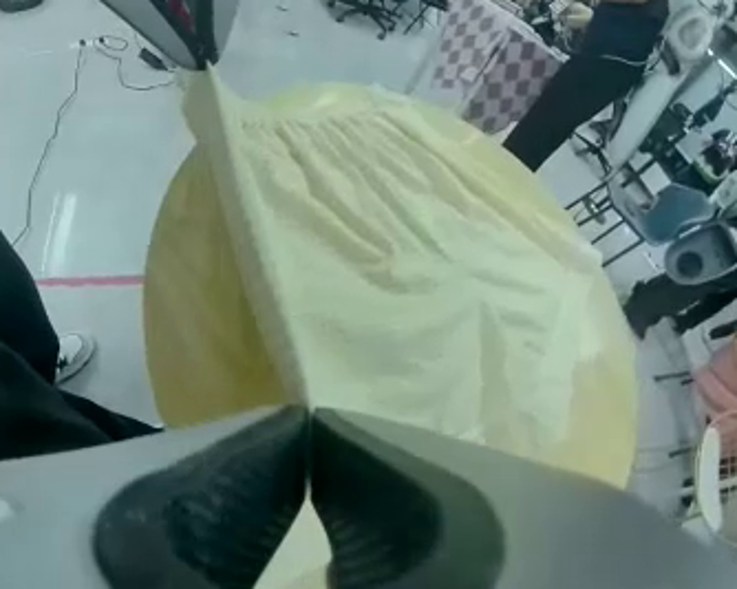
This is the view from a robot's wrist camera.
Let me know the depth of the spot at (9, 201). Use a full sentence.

The camera is separated from the spot at (9, 201) by 73.6 centimetres.

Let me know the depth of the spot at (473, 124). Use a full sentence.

The camera is separated from the spot at (473, 124) by 147.0 centimetres.

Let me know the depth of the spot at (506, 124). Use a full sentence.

The camera is separated from the spot at (506, 124) by 149.8 centimetres.

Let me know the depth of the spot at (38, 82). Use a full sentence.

The camera is separated from the spot at (38, 82) by 87.7 centimetres.

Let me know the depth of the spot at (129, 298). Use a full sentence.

The camera is separated from the spot at (129, 298) by 88.6 centimetres.

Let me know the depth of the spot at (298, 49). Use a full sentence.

The camera is separated from the spot at (298, 49) by 183.5 centimetres.

